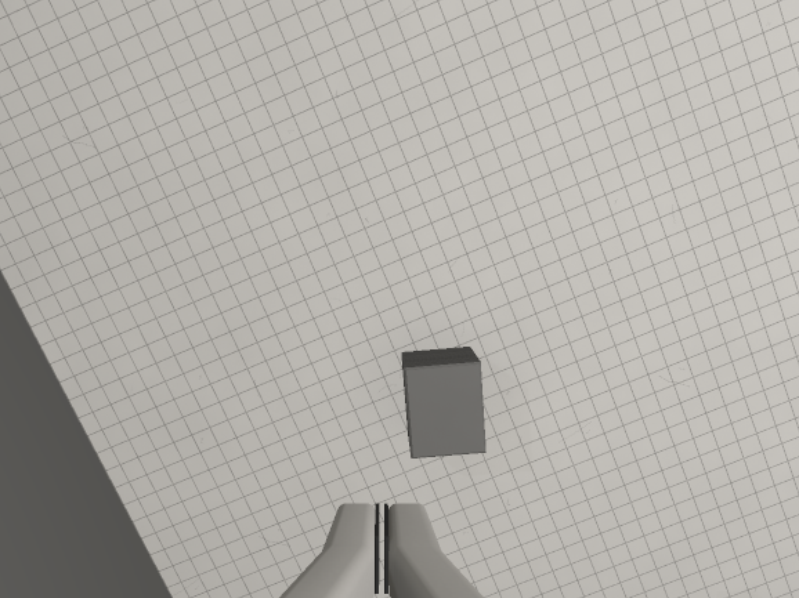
the spot at pixel 371,78 relative to gripper	0.6 cm to the left; 14.9 cm up; 22.0 cm forward
lateral gap from the gripper to the block	3.3 cm to the right
distance, fingertips to the spot at pixel 718,521	32.7 cm
gripper advance needed to reach the block	18.3 cm
